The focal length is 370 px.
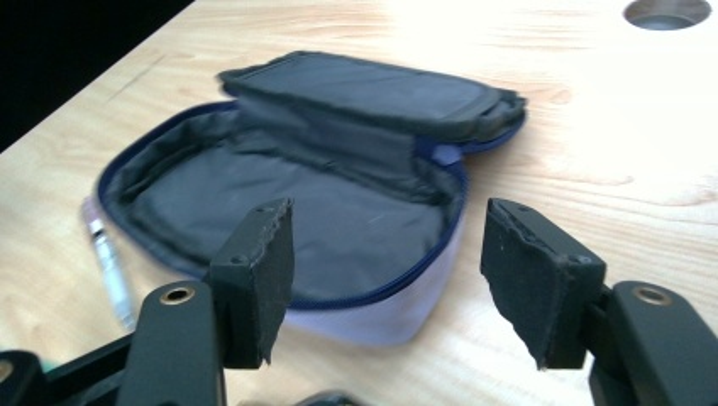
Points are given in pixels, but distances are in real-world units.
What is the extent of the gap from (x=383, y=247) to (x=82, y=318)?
19.8cm

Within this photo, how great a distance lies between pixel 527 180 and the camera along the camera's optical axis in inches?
8.16

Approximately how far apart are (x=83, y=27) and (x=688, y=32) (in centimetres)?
69.7

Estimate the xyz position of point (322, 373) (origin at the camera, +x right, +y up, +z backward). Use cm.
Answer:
(-1.7, -8.1, -17.4)

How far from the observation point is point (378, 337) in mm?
159

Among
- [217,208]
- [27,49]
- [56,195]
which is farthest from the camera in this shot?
[27,49]

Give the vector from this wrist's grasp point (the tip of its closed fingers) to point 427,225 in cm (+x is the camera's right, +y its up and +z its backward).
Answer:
(2.8, -0.6, -8.5)

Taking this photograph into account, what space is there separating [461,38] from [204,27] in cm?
33.0

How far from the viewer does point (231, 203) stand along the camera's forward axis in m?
0.243

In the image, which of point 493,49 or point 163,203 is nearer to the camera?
point 163,203

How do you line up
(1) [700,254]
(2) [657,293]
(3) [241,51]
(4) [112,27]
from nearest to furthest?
(2) [657,293], (1) [700,254], (3) [241,51], (4) [112,27]

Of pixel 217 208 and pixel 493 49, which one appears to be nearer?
pixel 217 208

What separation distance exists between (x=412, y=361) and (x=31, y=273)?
286mm

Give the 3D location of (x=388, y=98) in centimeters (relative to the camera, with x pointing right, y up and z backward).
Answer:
(1.8, 6.1, -21.7)

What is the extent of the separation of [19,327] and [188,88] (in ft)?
0.802

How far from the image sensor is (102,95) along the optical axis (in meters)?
0.419

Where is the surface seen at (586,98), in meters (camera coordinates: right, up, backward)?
(0.145, 0.066, -0.232)

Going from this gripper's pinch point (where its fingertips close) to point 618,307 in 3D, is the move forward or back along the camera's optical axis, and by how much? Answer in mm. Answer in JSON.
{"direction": "back", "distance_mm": 49}

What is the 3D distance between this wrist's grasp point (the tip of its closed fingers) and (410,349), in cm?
8.5

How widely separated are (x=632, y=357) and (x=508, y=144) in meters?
0.187

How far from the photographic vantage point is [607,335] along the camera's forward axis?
2.58 inches

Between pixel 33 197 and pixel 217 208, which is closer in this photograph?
pixel 217 208

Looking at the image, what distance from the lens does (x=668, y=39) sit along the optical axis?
0.244 metres

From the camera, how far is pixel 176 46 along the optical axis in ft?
1.471

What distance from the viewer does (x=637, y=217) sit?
0.179 metres

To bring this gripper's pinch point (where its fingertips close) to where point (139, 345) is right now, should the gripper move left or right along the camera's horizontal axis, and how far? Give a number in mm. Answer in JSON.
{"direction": "left", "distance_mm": 42}

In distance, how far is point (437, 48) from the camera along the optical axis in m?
0.306
